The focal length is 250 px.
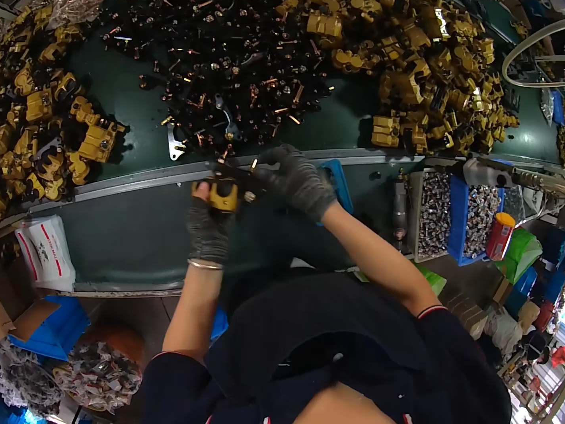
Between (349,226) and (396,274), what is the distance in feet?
0.34

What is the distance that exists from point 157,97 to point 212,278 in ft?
1.34

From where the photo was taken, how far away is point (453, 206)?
514 mm

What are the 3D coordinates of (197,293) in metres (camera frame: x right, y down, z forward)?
(-0.129, 0.126, 0.346)

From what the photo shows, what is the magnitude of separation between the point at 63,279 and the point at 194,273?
51.7 cm

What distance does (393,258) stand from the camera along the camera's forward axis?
1.104 ft

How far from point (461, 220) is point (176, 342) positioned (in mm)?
661

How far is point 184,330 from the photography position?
332 mm

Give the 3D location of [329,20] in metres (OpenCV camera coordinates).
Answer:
(0.104, -0.389, 0.378)

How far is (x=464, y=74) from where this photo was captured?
39.0cm

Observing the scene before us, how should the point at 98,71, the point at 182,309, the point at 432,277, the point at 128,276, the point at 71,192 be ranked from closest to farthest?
the point at 182,309, the point at 98,71, the point at 71,192, the point at 128,276, the point at 432,277

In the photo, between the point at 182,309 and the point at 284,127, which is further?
the point at 284,127

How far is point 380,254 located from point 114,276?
2.066 ft

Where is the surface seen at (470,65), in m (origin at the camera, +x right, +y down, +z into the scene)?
(0.441, -0.337, 0.357)

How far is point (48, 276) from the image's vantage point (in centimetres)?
45.3

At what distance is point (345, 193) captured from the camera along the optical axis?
538mm

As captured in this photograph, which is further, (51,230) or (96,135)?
(51,230)

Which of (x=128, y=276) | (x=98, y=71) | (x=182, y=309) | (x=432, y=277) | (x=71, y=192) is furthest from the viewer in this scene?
(x=432, y=277)

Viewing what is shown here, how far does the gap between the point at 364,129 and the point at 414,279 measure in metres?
0.38

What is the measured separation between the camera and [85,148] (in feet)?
1.22

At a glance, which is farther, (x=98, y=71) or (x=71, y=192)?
(x=71, y=192)

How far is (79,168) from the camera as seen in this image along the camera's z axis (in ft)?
1.31

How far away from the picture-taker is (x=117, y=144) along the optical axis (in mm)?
452
